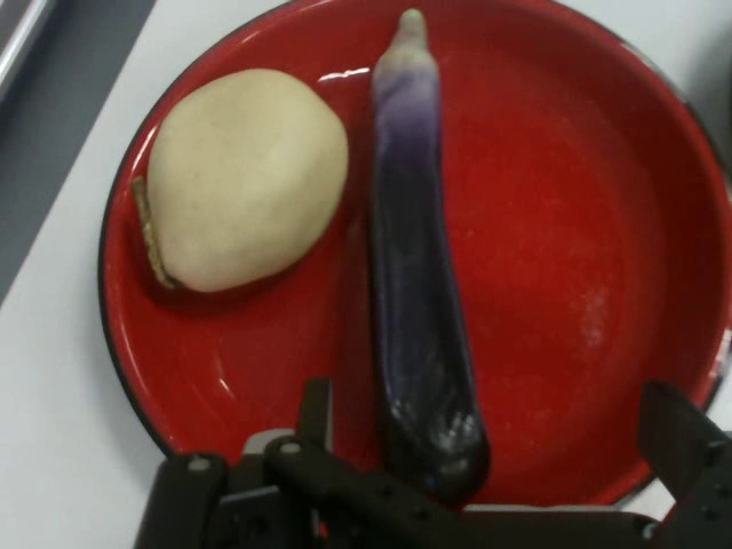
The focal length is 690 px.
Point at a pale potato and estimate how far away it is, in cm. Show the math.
Location: (247, 176)
Opposite edges: (138, 207), (348, 149)
Size in pixels = sqrt((348 - 138)**2 + (207 - 149)**2) = 218 px
True size ~ 8.4 cm
Distance from the camera = focal length * true size / size in pixels = 690 * 8.4 / 218 = 26.6 cm
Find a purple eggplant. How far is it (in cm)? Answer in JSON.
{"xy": [419, 296], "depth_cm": 24.4}
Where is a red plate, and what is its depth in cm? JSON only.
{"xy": [571, 228], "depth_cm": 29.3}
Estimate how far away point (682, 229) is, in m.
0.27
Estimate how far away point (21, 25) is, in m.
0.35
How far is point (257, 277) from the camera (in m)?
0.27
